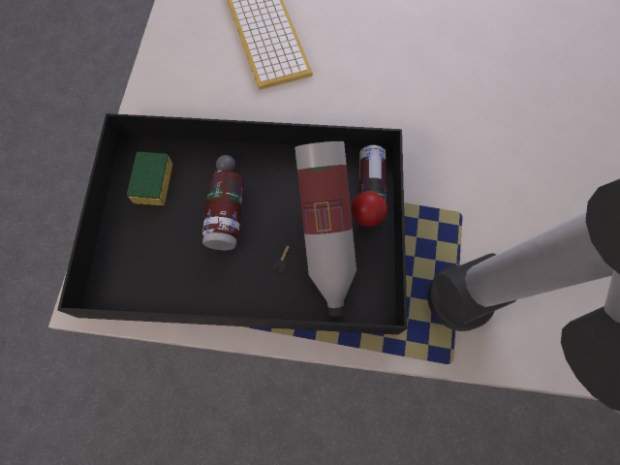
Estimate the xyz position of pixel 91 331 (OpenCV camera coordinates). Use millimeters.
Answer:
(-405, 184, 834)

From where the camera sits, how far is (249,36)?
106.3 cm

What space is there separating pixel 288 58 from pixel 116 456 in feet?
4.433

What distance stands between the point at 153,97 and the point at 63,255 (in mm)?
989

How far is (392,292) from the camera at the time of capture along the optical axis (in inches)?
34.08

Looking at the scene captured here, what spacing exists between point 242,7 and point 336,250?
692 millimetres

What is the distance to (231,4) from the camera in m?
1.101

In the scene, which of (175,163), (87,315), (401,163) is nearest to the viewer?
(87,315)

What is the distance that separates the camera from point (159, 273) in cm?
86.9

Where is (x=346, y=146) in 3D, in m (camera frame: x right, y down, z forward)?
(0.079, -0.186, 0.975)

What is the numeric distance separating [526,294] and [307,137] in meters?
0.534

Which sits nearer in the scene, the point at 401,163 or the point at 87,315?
the point at 87,315

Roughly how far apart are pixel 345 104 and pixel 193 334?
1.954ft

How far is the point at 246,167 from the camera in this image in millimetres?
954

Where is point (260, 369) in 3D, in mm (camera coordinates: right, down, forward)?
(-175, 482, 1581)

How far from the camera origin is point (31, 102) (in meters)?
1.950

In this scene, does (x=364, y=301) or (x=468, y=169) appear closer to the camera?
(x=364, y=301)

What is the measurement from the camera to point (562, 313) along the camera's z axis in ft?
2.832

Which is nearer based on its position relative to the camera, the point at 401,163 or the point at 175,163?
the point at 401,163

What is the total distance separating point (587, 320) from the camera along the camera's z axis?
1.433ft

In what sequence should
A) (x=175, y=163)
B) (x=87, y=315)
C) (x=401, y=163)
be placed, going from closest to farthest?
(x=87, y=315), (x=401, y=163), (x=175, y=163)

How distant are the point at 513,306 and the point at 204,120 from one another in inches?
27.93

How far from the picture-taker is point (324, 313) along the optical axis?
84.9cm
